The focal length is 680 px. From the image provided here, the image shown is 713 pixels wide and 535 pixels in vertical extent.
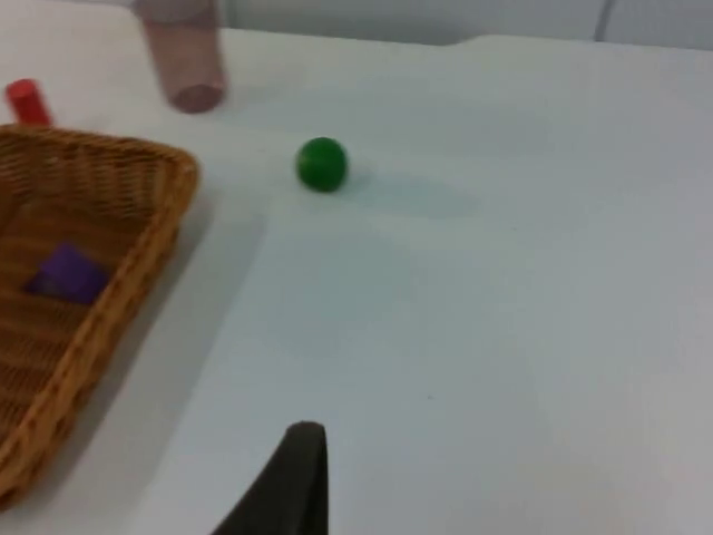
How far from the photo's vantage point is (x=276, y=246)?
1.801ft

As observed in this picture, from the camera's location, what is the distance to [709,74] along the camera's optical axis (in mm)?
688

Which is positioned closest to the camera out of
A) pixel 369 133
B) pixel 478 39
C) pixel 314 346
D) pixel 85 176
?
pixel 314 346

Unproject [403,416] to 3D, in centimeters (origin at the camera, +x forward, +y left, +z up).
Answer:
(44.3, -3.2, -8.5)

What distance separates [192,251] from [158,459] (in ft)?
0.600

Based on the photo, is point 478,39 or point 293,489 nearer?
point 293,489

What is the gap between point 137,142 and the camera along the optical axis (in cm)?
54.4

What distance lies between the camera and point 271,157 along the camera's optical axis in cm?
62.5

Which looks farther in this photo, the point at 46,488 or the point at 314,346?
the point at 314,346

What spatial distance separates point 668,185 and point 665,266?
9.8 cm

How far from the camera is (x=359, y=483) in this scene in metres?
0.414

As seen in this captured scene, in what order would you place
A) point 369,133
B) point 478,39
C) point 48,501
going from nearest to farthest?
1. point 48,501
2. point 369,133
3. point 478,39

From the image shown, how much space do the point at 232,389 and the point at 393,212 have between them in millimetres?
208

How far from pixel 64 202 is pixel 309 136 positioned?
22.4 centimetres

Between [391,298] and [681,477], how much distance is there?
0.222m

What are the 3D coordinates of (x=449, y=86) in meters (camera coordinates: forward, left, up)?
(0.690, -0.095, 0.203)

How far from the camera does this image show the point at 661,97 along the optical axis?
664mm

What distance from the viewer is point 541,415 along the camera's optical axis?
17.33 inches

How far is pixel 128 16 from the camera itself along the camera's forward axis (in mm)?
806

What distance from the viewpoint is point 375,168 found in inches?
23.98

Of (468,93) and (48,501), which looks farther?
(468,93)

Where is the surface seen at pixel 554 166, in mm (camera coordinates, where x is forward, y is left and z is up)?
(602, -176, 106)

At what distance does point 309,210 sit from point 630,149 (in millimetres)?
293
